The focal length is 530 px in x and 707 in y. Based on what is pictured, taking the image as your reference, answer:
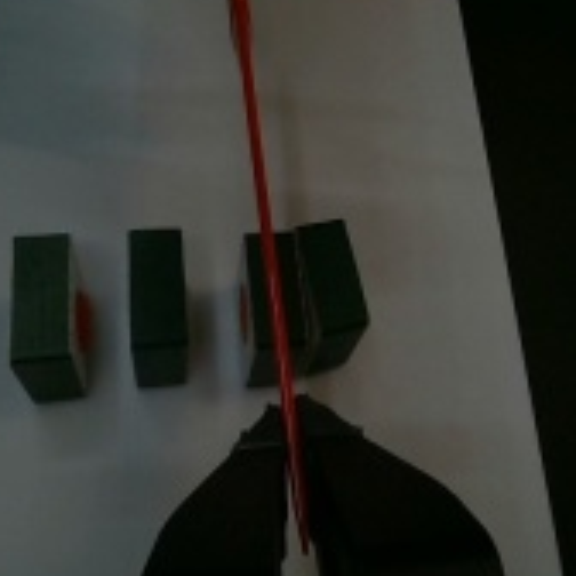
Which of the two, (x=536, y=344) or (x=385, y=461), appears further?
(x=536, y=344)

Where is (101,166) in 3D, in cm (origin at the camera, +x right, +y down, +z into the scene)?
(-8.2, -4.0, 23.3)

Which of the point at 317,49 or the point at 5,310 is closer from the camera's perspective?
the point at 5,310

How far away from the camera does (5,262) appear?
212 mm

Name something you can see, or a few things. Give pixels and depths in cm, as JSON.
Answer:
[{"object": "white board", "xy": [433, 306], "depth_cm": 23.5}]

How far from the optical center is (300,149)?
252 millimetres

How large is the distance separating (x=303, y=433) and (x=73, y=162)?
16.4 centimetres

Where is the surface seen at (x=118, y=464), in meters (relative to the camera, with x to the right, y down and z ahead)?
(-0.063, 0.049, 0.192)

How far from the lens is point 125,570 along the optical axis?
0.589ft

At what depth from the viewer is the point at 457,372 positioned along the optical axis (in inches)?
8.91

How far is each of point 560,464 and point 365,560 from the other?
18.2cm

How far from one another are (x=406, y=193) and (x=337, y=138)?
38mm

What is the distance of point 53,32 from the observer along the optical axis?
0.253 metres

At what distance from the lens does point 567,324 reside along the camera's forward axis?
0.243 meters

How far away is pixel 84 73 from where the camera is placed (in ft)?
0.813

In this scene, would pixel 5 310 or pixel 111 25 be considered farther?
pixel 111 25

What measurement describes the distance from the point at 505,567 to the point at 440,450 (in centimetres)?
4.1

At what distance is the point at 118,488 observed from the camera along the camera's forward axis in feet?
0.620
